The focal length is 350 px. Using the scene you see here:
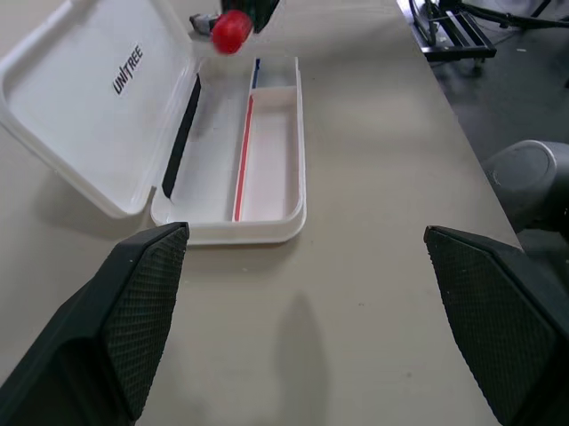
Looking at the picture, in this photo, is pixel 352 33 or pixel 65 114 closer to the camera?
pixel 65 114

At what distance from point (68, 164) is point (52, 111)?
2.4cm

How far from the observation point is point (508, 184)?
0.373m

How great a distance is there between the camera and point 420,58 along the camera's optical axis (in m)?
0.317

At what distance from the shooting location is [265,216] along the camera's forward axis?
205mm

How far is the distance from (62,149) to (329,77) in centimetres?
22.0

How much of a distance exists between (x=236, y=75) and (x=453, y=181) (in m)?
0.198

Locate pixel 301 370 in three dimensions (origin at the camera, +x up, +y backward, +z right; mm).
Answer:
(-66, -148, 8)

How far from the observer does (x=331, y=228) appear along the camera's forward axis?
19.8cm

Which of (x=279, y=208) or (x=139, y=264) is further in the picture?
(x=279, y=208)

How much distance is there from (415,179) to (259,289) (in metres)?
0.121

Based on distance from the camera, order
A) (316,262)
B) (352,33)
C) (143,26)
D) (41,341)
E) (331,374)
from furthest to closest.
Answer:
1. (352,33)
2. (143,26)
3. (316,262)
4. (331,374)
5. (41,341)

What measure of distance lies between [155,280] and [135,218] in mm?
153

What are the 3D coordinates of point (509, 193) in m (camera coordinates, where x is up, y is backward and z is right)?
(0.024, -0.372, 0.244)

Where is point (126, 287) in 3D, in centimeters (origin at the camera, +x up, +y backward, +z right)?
(-1.3, -6.5, -2.9)

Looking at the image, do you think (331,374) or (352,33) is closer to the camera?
(331,374)

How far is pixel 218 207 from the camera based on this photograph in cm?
20.9

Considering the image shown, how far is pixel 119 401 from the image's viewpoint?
64mm

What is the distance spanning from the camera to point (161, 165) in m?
0.212

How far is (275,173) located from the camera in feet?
0.748

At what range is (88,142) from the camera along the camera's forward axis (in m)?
0.171

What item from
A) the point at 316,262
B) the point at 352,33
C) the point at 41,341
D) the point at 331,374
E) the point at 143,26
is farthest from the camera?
the point at 352,33

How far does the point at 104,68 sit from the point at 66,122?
0.049m
